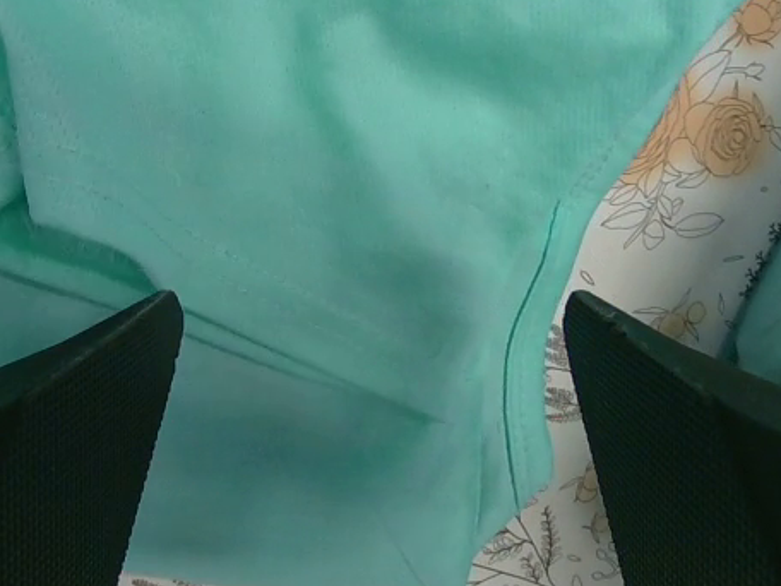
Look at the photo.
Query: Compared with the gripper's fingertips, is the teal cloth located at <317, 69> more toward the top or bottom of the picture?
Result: top
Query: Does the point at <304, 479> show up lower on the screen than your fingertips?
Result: yes
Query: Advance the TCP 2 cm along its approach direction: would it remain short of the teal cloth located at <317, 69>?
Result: yes
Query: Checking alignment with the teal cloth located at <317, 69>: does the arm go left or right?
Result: left
